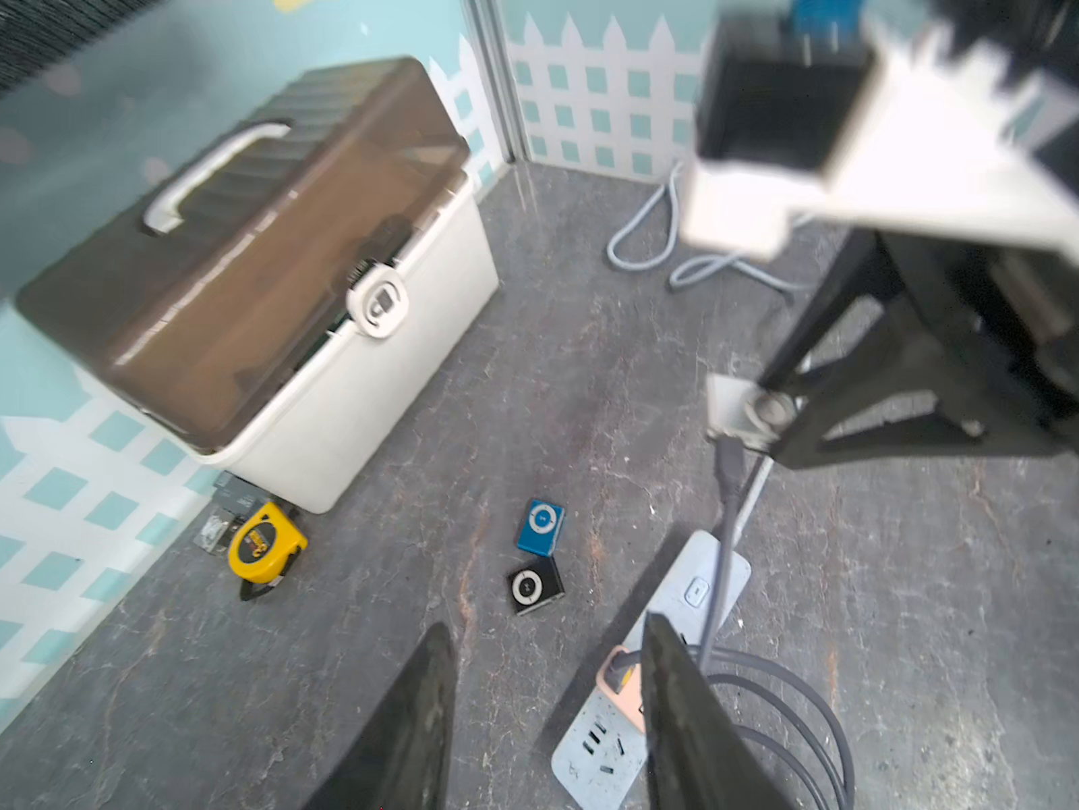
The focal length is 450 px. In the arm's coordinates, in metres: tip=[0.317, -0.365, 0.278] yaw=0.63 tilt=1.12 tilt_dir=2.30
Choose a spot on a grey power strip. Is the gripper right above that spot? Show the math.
Grey power strip: at (599, 754)
Spot straight below the gripper: (616, 717)
Error right in the image ≈ -0.012 m
Error up in the image ≈ -0.018 m
Image right, in the arm's axes = (cos(yaw), sin(yaw)) = (cos(0.63), sin(0.63)) = (0.808, 0.589)
Image up, in the arm's axes = (-sin(yaw), cos(yaw)) = (-0.589, 0.808)
Move = error right * image right + error up * image up = -0.012 * (0.808, 0.589) + (-0.018) * (-0.589, 0.808) = (0.001, -0.022) m
Goal = tip + move = (0.317, -0.365) + (0.001, -0.022) = (0.318, -0.387) m
Length of the move = sqrt(0.001^2 + (-0.022)^2) = 0.022 m
Lined up (within 0.02 m)? 0.022 >= 0.02, so no
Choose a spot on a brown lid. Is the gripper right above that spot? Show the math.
Brown lid: at (199, 293)
Spot straight below the gripper: (616, 717)
Error right in the image ≈ -0.227 m
Error up in the image ≈ 0.199 m
Image right, in the arm's axes = (cos(yaw), sin(yaw)) = (cos(0.63), sin(0.63)) = (0.808, 0.589)
Image up, in the arm's axes = (-sin(yaw), cos(yaw)) = (-0.589, 0.808)
Move = error right * image right + error up * image up = -0.227 * (0.808, 0.589) + 0.199 * (-0.589, 0.808) = (-0.301, 0.027) m
Goal = tip + move = (0.317, -0.365) + (-0.301, 0.027) = (0.016, -0.338) m
Length of the move = sqrt((-0.301)^2 + 0.027^2) = 0.302 m
Lined up (within 0.02 m)? 0.302 >= 0.02, so no
